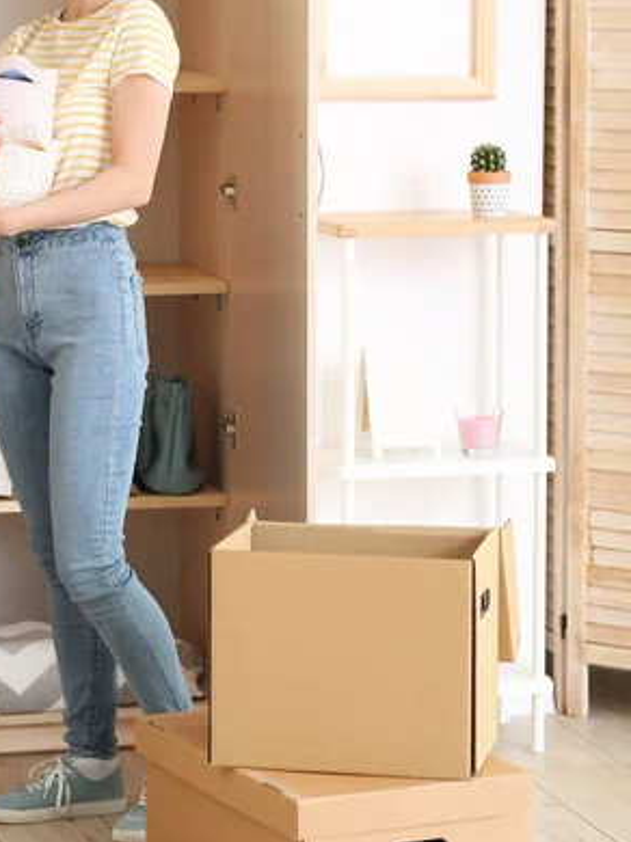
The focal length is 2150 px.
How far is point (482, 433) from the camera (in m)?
3.930
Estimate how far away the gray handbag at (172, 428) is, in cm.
405.5
